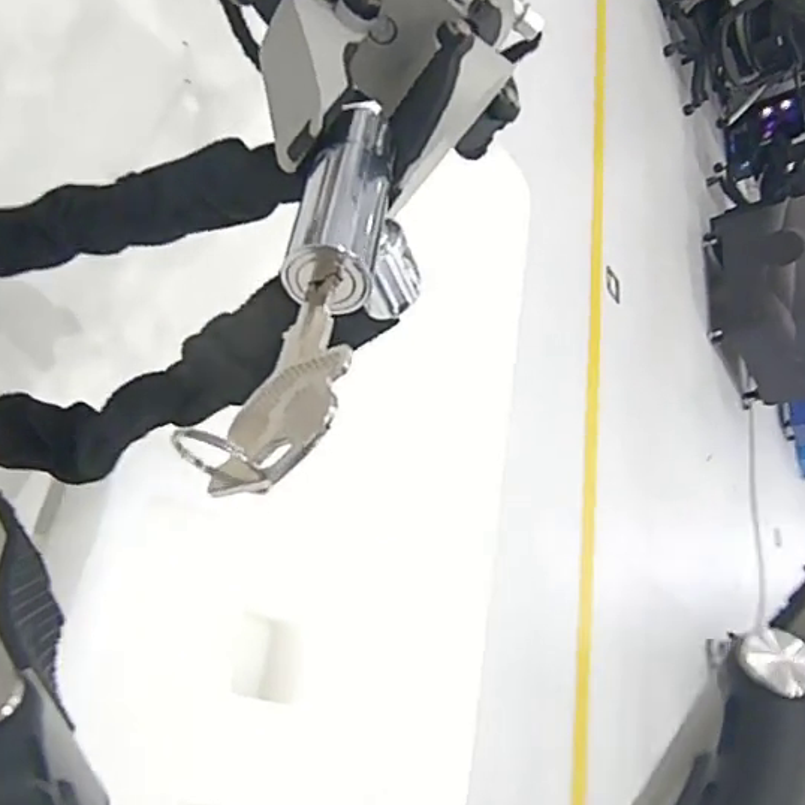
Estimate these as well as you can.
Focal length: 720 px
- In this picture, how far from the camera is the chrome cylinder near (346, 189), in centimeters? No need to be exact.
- 16 cm
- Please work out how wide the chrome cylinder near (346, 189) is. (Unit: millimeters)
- 19 mm
